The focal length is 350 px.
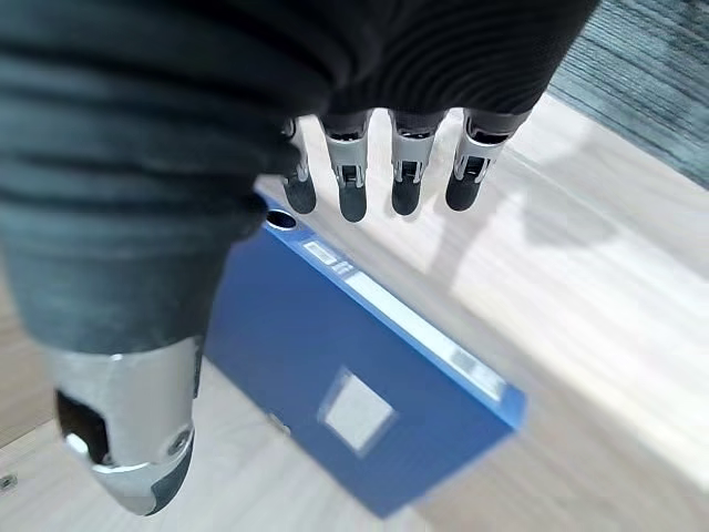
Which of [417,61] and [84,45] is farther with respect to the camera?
[417,61]

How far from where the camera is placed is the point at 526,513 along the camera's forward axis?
0.332 metres

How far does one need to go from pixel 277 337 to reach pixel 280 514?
0.570 ft

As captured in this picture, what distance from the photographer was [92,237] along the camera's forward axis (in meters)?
0.044

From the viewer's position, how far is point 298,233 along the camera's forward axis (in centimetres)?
30.3

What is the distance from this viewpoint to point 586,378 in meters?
0.248

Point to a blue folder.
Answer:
(365, 388)

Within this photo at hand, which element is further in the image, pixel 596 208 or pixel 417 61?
pixel 596 208

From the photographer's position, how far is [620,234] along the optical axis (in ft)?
0.666

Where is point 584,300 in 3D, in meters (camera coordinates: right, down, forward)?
(0.161, 0.012, 0.228)

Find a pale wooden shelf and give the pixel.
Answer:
[576,299]

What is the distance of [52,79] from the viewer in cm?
3.6

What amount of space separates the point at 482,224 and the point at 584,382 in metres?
0.135

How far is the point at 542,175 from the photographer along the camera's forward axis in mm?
213

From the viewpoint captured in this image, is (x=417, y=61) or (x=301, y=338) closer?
(x=417, y=61)

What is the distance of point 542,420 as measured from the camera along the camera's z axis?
0.281m

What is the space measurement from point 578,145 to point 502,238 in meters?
0.067

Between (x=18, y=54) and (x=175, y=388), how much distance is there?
0.052 metres

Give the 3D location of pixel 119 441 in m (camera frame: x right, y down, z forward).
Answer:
(-0.039, 0.029, 0.063)
